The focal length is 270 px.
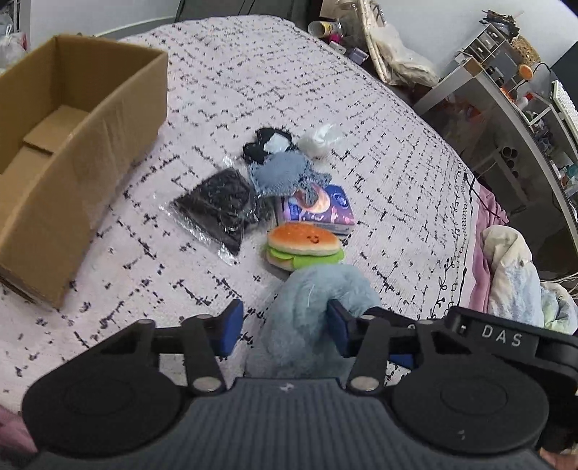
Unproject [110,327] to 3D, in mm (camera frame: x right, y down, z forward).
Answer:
(-118, 57, 145)

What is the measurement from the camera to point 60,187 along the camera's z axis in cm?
10.2

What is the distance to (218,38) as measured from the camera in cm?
34.9

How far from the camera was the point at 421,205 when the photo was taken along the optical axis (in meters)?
0.337

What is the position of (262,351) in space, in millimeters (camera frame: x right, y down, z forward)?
(-14, 65, 149)

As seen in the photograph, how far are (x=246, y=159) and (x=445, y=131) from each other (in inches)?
33.25

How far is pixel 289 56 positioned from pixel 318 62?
0.078 m

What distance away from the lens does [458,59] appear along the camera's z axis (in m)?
0.555

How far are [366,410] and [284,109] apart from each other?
336 millimetres

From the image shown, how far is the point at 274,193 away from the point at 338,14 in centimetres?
82.4

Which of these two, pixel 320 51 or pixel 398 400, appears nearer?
pixel 398 400

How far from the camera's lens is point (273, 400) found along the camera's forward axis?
0.179 feet

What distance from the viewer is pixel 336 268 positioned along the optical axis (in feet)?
0.535

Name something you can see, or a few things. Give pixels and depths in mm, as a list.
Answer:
- white wad (320, 139): 256 mm
- burger plush (303, 246): 187 mm
- fluffy blue plush toy (311, 311): 143 mm
- purple tissue pack (318, 208): 230 mm

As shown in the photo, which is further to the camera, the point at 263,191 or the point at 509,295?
the point at 509,295

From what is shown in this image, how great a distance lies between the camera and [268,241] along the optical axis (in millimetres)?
194

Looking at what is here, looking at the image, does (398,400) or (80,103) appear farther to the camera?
(80,103)

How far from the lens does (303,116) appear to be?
0.323 m
